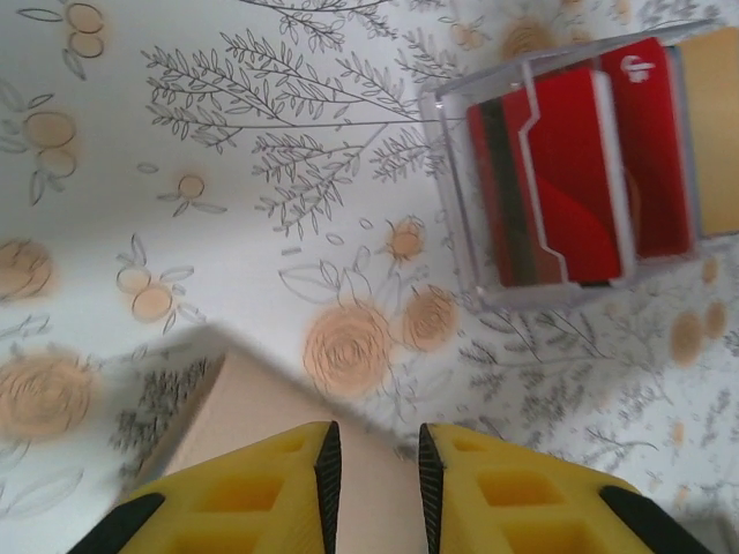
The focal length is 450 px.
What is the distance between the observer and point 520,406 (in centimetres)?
23.8

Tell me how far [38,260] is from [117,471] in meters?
0.074

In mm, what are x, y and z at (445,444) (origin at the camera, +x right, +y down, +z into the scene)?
(12, 29, 78)

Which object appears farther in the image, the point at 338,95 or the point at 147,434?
the point at 338,95

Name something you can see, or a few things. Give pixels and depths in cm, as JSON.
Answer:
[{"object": "holder", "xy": [255, 417], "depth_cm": 16.4}, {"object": "tan-yellow card", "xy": [716, 128], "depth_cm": 18.8}]

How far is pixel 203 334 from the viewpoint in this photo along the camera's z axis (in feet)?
0.528

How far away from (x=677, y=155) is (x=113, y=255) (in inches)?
8.53

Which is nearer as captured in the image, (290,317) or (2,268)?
(2,268)

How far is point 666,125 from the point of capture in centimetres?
17.9

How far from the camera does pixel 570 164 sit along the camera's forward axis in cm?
18.2

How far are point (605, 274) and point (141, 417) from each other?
0.187 meters

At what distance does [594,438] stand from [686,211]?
15.0 cm

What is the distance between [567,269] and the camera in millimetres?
195

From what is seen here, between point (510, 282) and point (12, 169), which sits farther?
point (510, 282)

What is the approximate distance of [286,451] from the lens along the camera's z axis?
0.254 feet

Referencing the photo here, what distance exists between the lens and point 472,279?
218 mm

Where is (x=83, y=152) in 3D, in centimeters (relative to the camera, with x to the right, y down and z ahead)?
(-9.2, -4.0, 14.1)

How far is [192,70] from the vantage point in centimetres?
15.5
